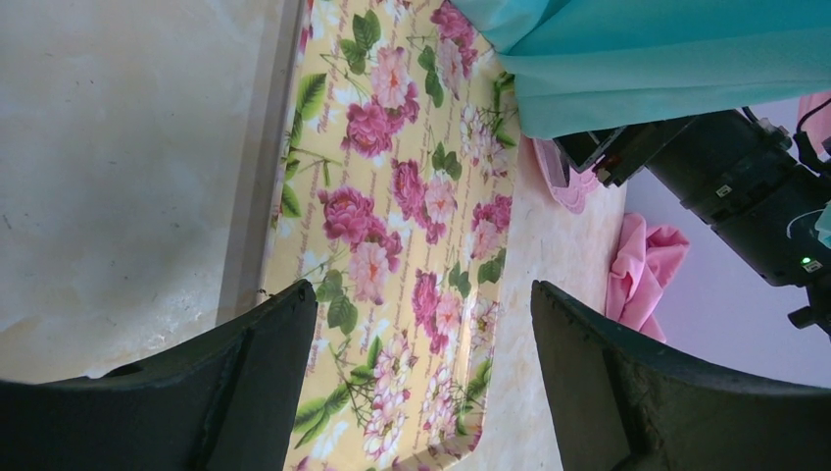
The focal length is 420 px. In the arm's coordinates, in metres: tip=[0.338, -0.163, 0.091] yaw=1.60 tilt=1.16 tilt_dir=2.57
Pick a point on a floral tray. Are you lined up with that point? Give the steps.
Floral tray: pixel (390, 220)
Where the gripper would land if lowered vertically: (295, 275)
Offset right in the image ≈ 0.063 m
Offset up in the image ≈ 0.026 m
Image right, in the arm's axes = (cos(yaw), sin(yaw)) = (cos(1.60), sin(1.60)) = (-0.029, 1.000)
Image up, in the arm's axes = (-sin(yaw), cos(yaw)) = (-1.000, -0.029)
Move = offset right * image right + offset up * image up = 0.063 * (-0.029, 1.000) + 0.026 * (-1.000, -0.029) = (-0.028, 0.062) m
New position = tip + move = (0.338, -0.163) + (-0.028, 0.062) = (0.310, -0.101) m
Length of the move = sqrt((-0.028)^2 + 0.062^2) = 0.068 m
Lined up (within 0.02 m)? 0.068 >= 0.02, so no
